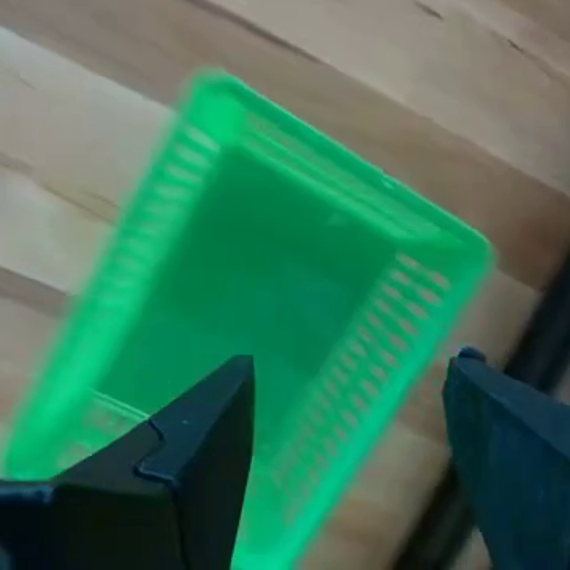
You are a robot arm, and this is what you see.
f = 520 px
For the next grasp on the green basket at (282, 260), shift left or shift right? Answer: Left.
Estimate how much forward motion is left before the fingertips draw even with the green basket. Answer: Approx. 11.6 cm.
